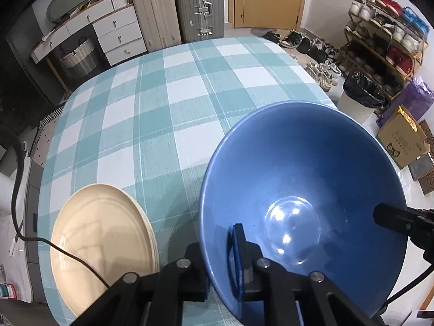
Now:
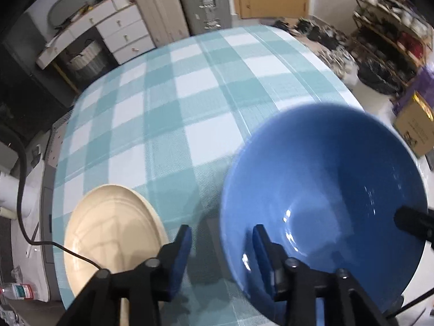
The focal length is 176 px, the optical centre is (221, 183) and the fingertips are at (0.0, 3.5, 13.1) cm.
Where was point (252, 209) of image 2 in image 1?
[233, 209]
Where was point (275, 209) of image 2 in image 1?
[258, 211]
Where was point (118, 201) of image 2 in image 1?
[107, 200]
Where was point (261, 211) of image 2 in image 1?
[242, 212]
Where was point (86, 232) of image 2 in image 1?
[74, 232]
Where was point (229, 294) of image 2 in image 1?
[214, 293]
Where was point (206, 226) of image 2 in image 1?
[192, 228]
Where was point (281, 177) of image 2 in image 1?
[262, 178]
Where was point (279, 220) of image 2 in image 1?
[262, 222]
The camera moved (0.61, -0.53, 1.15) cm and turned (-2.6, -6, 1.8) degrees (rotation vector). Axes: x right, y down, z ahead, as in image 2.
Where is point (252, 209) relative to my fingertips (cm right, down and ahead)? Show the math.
In image 1: (233, 209)
Lens distortion: small
Corrected for the turn = (233, 209) rotated by (2.6, 6, -1.8) degrees = (252, 200)
Shift in y = 200 - 209 = -9 px, too small to triangulate
Depth by eye: about 13.6 cm
Right of the camera = (x - centre x) * depth / focal length = (252 - 221) * 13.6 / 176 = 2.4 cm
Down from the camera = (y - centre y) * depth / focal length = (209 - 183) * 13.6 / 176 = 2.0 cm
From the fingertips = (right, down, depth) - fingertips = (2.4, 2.0, 13.6) - (0.0, 3.5, 13.1) = (2.4, -1.5, 0.5) cm
Between the fingers? maybe
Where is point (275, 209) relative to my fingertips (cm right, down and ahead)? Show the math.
In image 1: (258, 211)
Lens distortion: small
Corrected for the turn = (258, 211) rotated by (2.6, 6, -1.8) degrees = (278, 202)
Shift in y = 202 - 209 = -7 px, too small to triangulate
Depth by eye: about 15.7 cm
Right of the camera: about 5.0 cm
Down from the camera: about 2.4 cm
From the fingertips = (right, down, depth) - fingertips = (5.0, 2.4, 15.7) - (0.0, 3.5, 13.1) = (5.0, -1.1, 2.6) cm
Between the fingers? no
